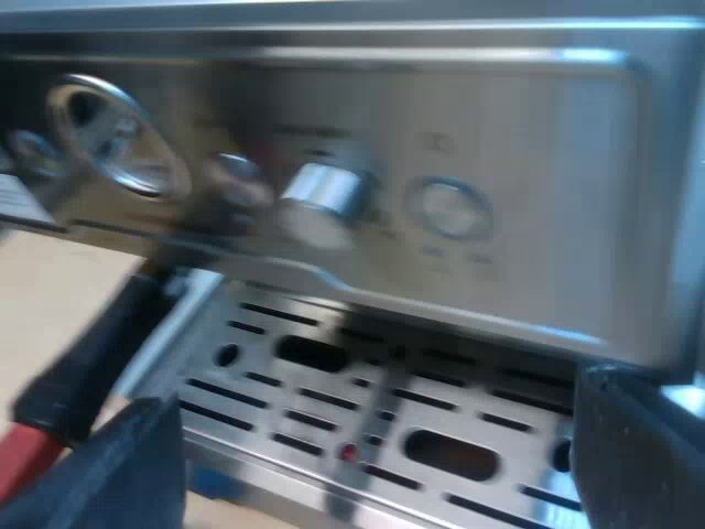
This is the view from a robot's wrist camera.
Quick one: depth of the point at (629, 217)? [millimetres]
140 millimetres

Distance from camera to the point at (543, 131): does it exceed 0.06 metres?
yes

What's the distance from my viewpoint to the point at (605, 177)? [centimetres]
13.5 centimetres

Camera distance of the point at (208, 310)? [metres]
0.480 metres

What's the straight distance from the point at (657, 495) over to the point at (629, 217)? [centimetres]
7.0 centimetres

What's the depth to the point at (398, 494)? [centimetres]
34.7 centimetres

